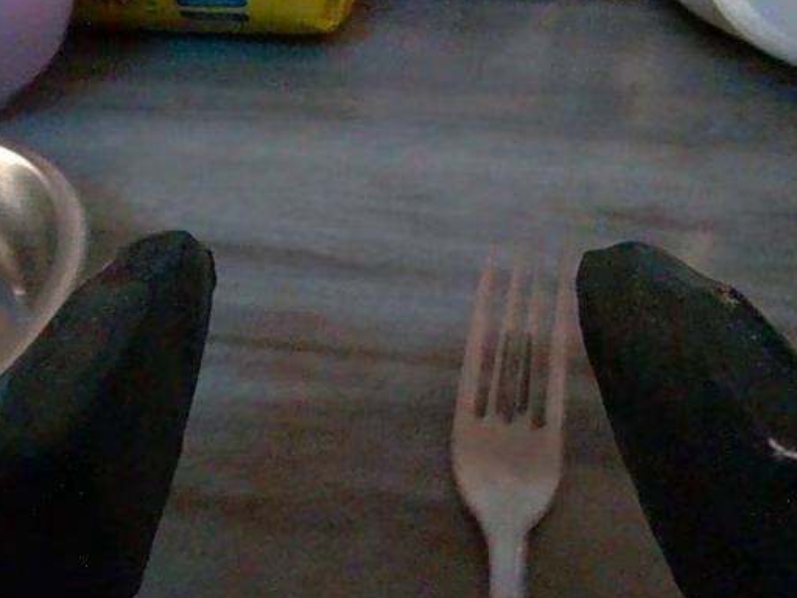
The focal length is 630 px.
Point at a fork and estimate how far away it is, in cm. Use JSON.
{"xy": [508, 410], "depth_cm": 13.7}
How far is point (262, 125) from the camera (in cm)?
25.3
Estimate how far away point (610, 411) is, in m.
0.089
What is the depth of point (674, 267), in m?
0.086
